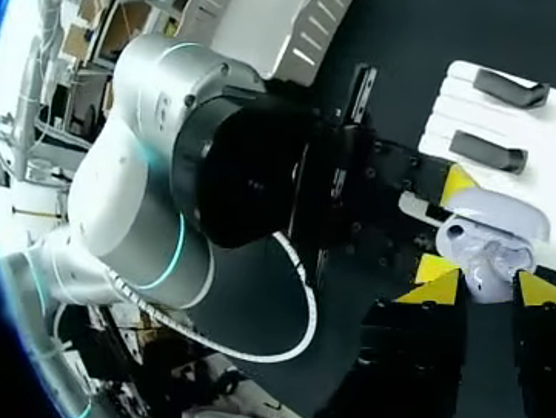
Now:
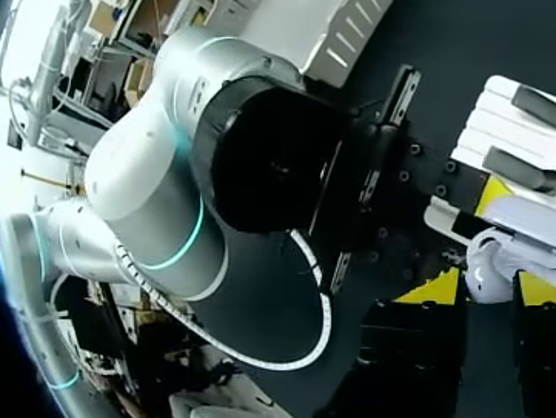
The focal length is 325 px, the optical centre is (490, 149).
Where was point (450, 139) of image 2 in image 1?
[417, 126]
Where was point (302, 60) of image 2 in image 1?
[270, 63]
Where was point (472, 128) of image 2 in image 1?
[438, 114]
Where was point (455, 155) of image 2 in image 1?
[422, 142]
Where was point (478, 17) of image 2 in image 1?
[437, 5]
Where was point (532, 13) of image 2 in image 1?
out of view
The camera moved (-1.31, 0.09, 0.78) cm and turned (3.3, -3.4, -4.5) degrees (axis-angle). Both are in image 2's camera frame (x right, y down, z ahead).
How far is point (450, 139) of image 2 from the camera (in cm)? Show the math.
Match in image 1: (417, 126)
Lens distortion: small
Without the rotation = (417, 126) rotated by (-3.3, 3.4, 4.5) degrees = (438, 140)
Disparity in x = 438 - 450 = -12 px
Pixels from centre = 438 - 490 = -52 px
Depth = (focal length * move right - pixels from centre * move ahead) / disparity = (325 * (-1.31) - (-52) * 0.78) / (-12) = (-425.75 - (-40.56)) / (-12) = -385.19 / (-12) = 32.1 cm
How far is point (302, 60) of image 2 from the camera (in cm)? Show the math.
Match in image 1: (270, 63)
Lens distortion: too large to triangulate
Depth by eye ≈ 38.1 cm
